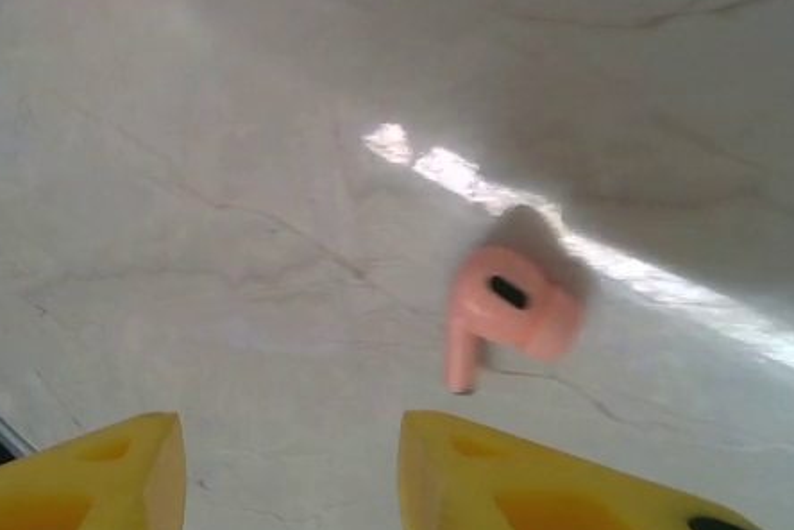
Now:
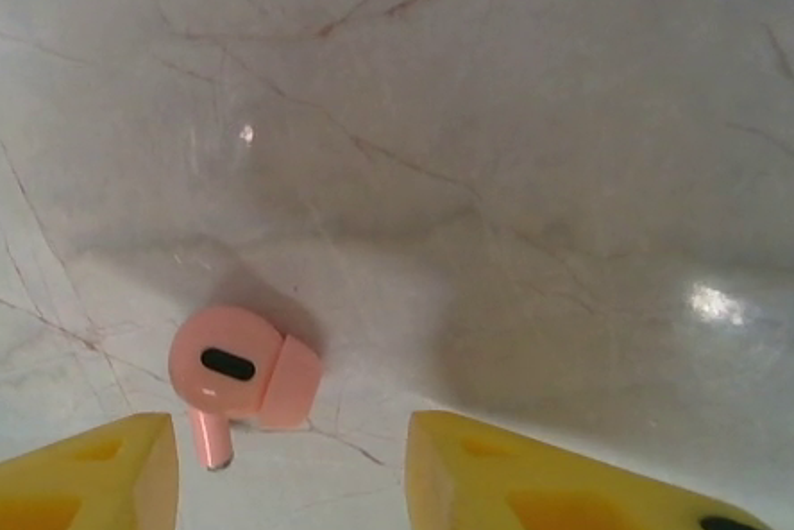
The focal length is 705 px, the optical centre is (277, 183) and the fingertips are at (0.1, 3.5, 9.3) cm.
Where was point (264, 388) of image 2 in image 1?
[535, 321]
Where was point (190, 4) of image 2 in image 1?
out of view
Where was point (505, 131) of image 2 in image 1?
out of view
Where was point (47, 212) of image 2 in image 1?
[352, 154]
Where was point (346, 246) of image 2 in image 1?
[626, 210]
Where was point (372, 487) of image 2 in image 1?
[603, 439]
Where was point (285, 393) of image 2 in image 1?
[552, 330]
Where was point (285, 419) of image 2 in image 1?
[547, 354]
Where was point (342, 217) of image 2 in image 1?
[628, 184]
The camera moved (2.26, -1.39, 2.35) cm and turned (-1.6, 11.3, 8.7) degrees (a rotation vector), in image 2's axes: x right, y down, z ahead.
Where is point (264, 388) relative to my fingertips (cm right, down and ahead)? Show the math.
Match in image 1: (535, 321)
Lens distortion: small
Without the rotation = (535, 321) rotated by (1.6, -11.3, -8.7) degrees = (401, 266)
Disparity in x = 401 - 264 = 137 px
Pixels from centre = 401 - 277 = 124 px
Depth = (focal length * move right - pixels from centre * move ahead) / disparity = (705 * 2.26 - 124 * 2.35) / 137 = (1593.3 - 291.4) / 137 = 1301.9 / 137 = 9.5 cm
Right of the camera = (x - centre x) * depth / focal length = (264 - 277) * 9.5 / 705 = -0.2 cm
Down from the camera = (y - centre y) * depth / focal length = (388 - 183) * 9.5 / 705 = 2.8 cm
From the fingertips = (right, down, depth) - fingertips = (-0.2, 2.8, 9.5) - (0.1, 3.5, 9.3) = (-0.3, -0.7, 0.2) cm
If I closed now, would that point be between the fingertips? maybe
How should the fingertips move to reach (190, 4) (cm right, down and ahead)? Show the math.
Match in image 1: out of view, so can't triangulate
Depth by eye: about 8.6 cm
Right of the camera = (x - centre x) * depth / focal length = (190 - 277) * 8.6 / 705 = -1.1 cm
Down from the camera = (y - centre y) * depth / focal length = (4 - 183) * 8.6 / 705 = -2.2 cm
From the fingertips = (right, down, depth) - fingertips = (-1.1, -2.2, 8.6) - (0.1, 3.5, 9.3) = (-1.2, -5.7, -0.7) cm
If I closed now, would that point be between the fingertips? no
